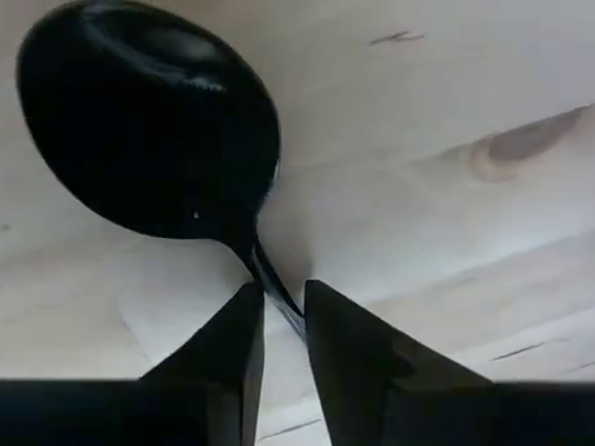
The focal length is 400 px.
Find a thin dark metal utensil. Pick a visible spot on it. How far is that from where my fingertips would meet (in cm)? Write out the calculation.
Where the fingertips would meet: at (282, 294), depth ~ 10.9 cm
Thin dark metal utensil: at (151, 115), depth ~ 7.5 cm
Ahead = object depth - fingertip depth = 7.5 - 10.9 = -3.4 cm
Right of the fingertips ~ -2.8 cm
Down from the fingertips ~ -3.9 cm
Straight-line distance = sqrt(ahead**2 + right**2 + down**2) = sqrt((-3.4)**2 + (-2.8)**2 + (-3.9)**2) = 5.9 cm
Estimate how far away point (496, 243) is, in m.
0.112
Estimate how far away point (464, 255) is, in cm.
11.2
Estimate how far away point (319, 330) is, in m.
0.088
